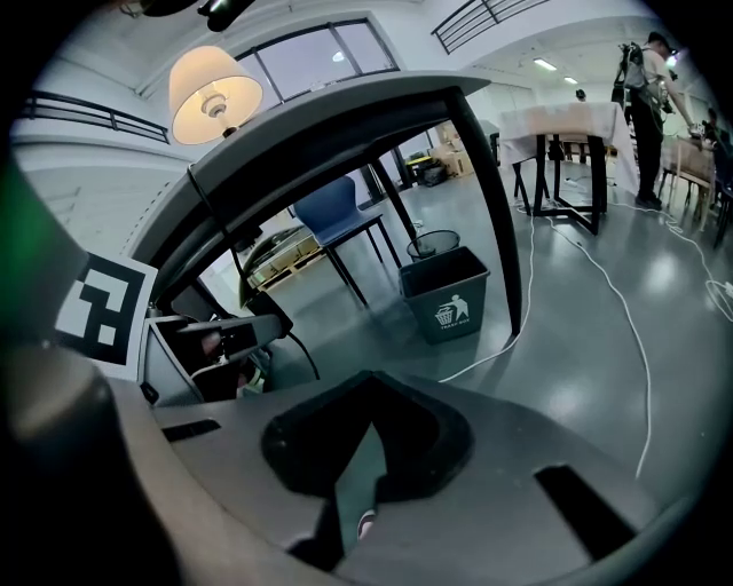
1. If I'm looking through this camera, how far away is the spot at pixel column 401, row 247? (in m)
1.445
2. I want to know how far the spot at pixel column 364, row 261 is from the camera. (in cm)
154.2
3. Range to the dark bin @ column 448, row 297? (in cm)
48.2
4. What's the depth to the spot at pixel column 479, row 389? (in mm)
449
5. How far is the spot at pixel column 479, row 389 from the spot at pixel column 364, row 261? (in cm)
129.2
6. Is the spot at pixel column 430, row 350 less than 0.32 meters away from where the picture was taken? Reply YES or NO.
NO.
